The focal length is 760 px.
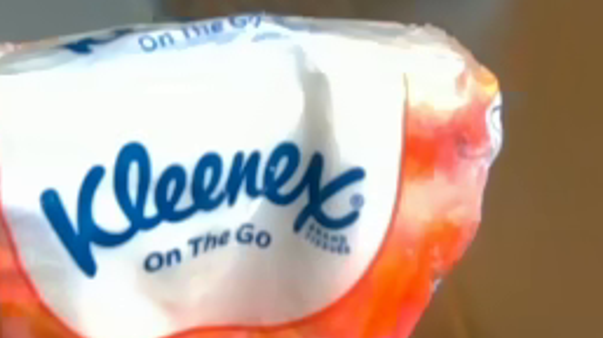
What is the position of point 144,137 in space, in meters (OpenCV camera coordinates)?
(-0.013, -0.003, 0.063)

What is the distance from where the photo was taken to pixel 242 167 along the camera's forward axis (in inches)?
2.67

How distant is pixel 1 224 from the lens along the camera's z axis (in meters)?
0.060

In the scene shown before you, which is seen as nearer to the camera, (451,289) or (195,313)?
(195,313)

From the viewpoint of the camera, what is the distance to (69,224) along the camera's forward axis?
6.2cm

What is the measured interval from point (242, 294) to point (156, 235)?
11 millimetres

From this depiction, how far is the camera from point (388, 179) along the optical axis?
7.1 centimetres

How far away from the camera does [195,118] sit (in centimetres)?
6.5

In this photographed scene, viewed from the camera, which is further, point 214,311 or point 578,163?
point 578,163

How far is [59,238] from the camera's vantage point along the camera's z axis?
62 millimetres

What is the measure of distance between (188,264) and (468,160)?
28 mm

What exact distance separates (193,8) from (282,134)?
0.458 m

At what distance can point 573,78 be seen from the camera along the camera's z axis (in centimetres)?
62.0

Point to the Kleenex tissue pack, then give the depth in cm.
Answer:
[217, 224], 6.9 cm

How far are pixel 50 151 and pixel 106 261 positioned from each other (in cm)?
1.1

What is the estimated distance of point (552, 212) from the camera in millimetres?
687

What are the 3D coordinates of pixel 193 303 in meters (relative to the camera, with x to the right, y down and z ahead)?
(-0.010, 0.012, 0.070)

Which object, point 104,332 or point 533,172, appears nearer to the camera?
point 104,332
